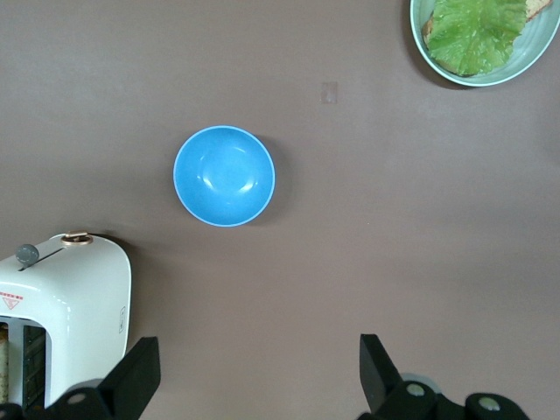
**Question:** Let's figure out how wide the blue bowl near x=224, y=175 is.
(1) 1.053 m
(2) 0.267 m
(3) 0.530 m
(4) 0.134 m
**Answer:** (4)

**Question:** What distance separates the green bowl near x=529, y=45 from the camera?
(1) 0.460 m
(2) 4.138 m
(3) 1.990 m
(4) 0.957 m
**Answer:** (1)

**Question:** Camera-wise, the white toaster or the blue bowl near x=224, y=175, which is closer?
(1) the blue bowl
(2) the white toaster
**Answer:** (2)

**Question:** I need the actual distance from the blue bowl near x=224, y=175 to the white toaster near x=65, y=304, not the on-screen one.
(1) 0.254 m
(2) 0.469 m
**Answer:** (1)

